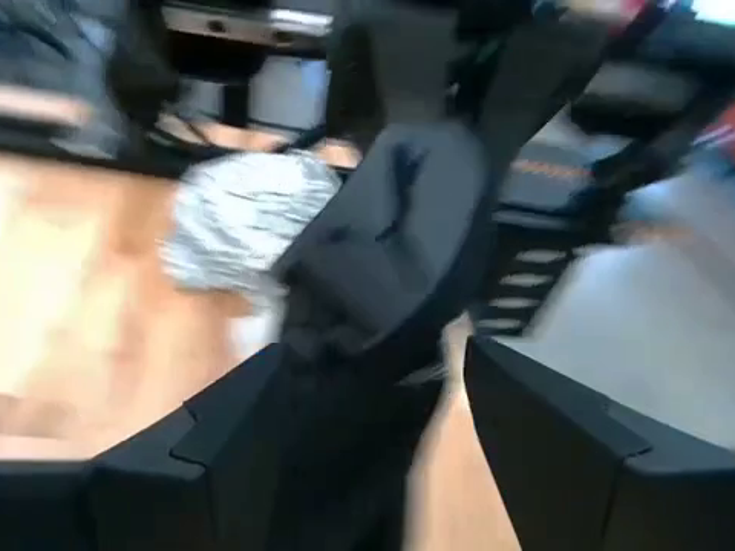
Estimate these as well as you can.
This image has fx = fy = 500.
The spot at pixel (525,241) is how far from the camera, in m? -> 0.683
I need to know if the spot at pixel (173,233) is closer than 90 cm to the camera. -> Yes
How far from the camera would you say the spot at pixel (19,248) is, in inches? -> 16.9
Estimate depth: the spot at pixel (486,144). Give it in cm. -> 14.0
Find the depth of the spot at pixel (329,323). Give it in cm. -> 12.1
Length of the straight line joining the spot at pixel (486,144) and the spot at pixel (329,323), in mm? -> 67
